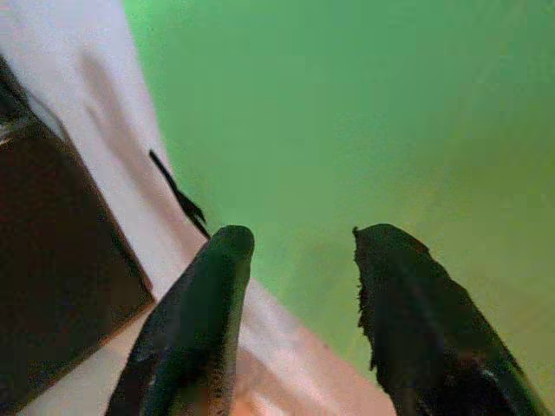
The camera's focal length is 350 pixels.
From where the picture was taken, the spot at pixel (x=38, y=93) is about 44 centimeters away.
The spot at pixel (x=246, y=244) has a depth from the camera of 9 centimeters.
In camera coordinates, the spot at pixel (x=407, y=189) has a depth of 10 centimeters.
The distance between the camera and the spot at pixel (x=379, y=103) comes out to 9 centimeters.
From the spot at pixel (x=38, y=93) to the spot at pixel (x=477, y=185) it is 52 centimeters.
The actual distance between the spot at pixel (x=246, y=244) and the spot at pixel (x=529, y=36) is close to 7 centimeters.
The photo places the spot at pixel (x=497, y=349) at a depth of 6 centimeters.
